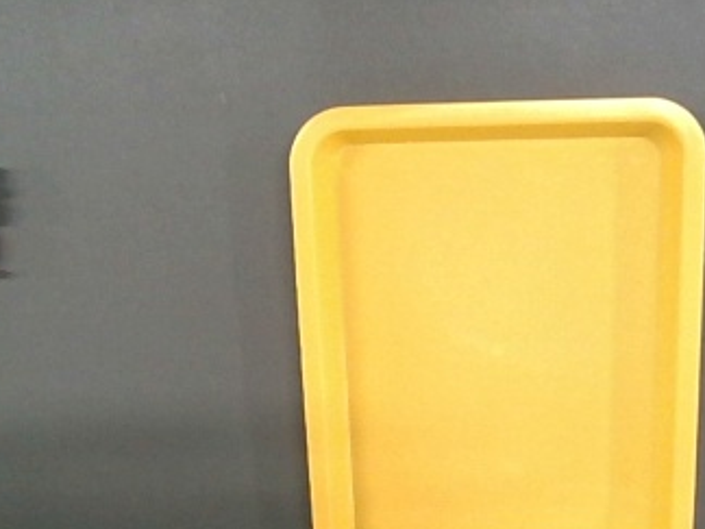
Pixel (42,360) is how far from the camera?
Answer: About 641 mm from the camera.
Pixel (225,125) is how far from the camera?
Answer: About 595 mm from the camera.
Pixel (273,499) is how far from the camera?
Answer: About 625 mm from the camera.
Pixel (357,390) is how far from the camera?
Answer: About 600 mm from the camera.
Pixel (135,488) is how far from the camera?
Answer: About 642 mm from the camera.
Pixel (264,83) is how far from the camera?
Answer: About 587 mm from the camera.
